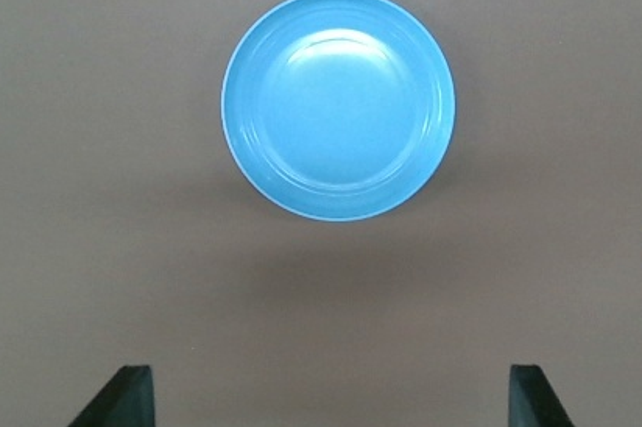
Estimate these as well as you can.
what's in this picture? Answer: a round, shiny blue plate sits on a plain greyish-brown surface, with two dark gripper fingers showing at the bottom edge.
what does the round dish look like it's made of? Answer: it looks like smooth, shiny plastic, though it could be glazed ceramic.
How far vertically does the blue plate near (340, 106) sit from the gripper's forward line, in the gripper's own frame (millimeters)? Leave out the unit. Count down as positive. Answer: -68
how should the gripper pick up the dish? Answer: pinch it gently by the rim
